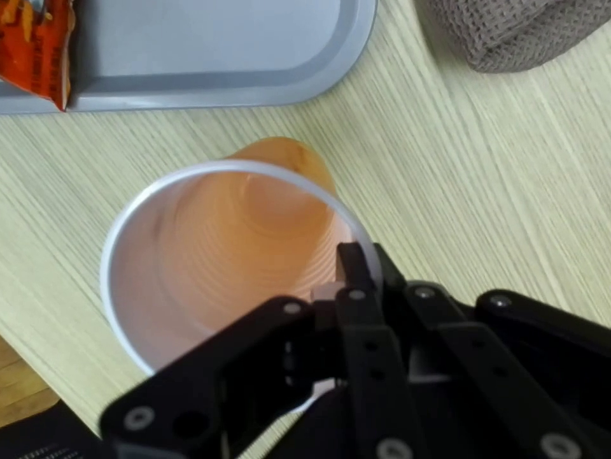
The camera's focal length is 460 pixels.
Pixel 61,337 — depth? (Unit: inches) Use a full sentence.
Measured from the camera, pixel 61,337 is 15.0in away.
I'd like to know how much farther pixel 79,139 is than pixel 154,292 from where the camera is. (Unit: inches) Use a full sentence.
From the camera, pixel 79,139 is more distant than pixel 154,292 by 5.3in.
For this image, determine the depth of pixel 146,341. (Unit: inches) Use a full sentence.
The distance between the lens and pixel 146,341 is 6.6in.
Is it the case that pixel 238,233 lies farther from the camera than pixel 403,266?
No.
